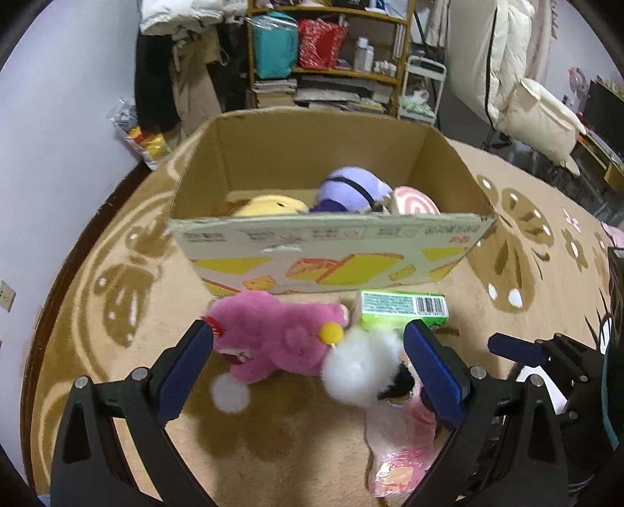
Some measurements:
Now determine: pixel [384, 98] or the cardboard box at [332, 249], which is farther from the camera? Pixel [384, 98].
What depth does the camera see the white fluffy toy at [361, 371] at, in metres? 0.132 metres.
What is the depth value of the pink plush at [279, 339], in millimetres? 158 millimetres.
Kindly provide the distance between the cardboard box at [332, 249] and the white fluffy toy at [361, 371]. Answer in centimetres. 8.1 centimetres.
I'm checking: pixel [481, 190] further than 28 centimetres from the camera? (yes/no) No.
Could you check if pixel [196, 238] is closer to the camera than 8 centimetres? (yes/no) No.
